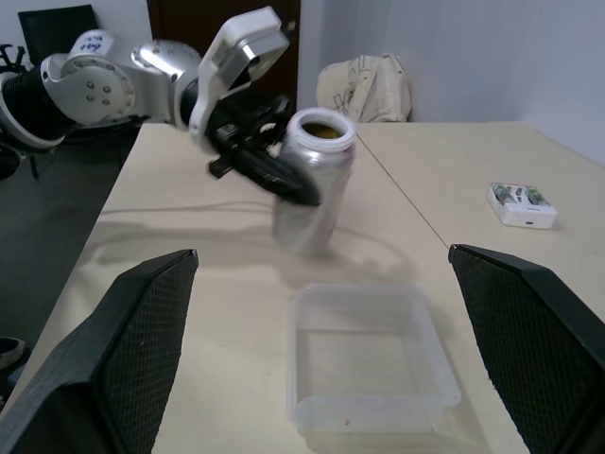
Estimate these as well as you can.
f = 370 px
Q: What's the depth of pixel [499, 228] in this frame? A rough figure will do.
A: 47 centimetres
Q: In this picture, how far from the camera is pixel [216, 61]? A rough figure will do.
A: 26 centimetres
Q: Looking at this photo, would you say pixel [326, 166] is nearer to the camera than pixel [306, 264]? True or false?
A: true
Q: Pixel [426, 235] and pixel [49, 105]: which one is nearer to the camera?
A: pixel [49, 105]
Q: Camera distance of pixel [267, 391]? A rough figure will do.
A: 27 centimetres
